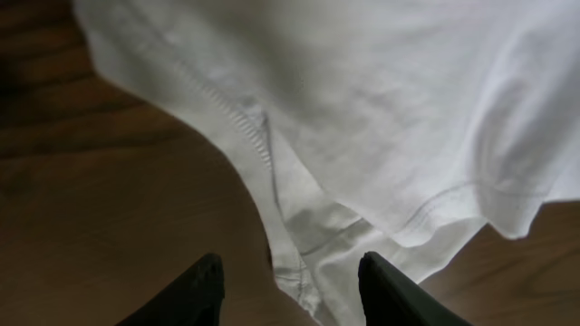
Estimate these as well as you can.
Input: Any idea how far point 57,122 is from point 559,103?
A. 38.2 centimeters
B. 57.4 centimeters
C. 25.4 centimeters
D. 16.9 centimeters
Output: C
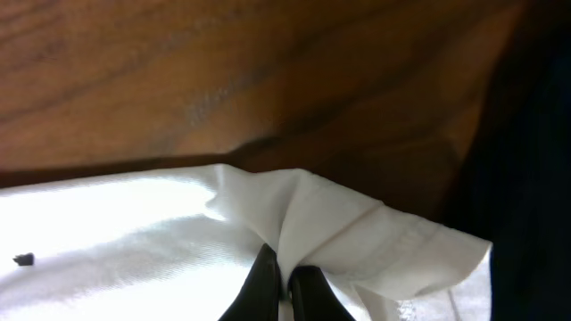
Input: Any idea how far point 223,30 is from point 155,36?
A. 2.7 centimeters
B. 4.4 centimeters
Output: A
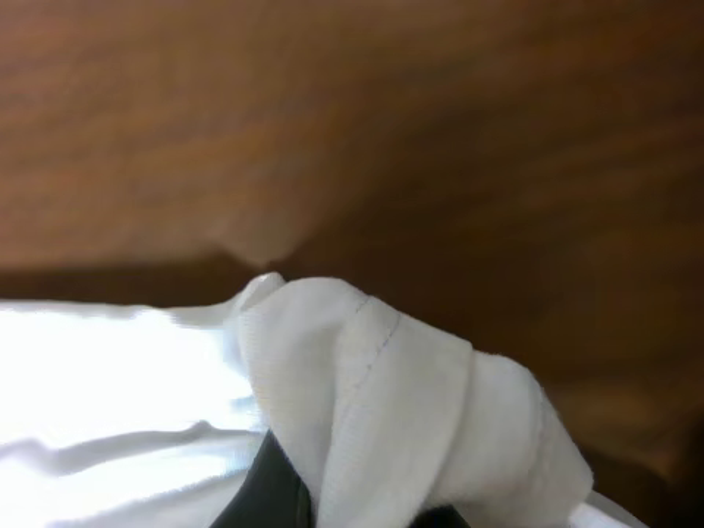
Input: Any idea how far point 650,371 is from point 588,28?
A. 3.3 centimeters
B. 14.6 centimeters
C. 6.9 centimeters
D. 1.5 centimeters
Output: C
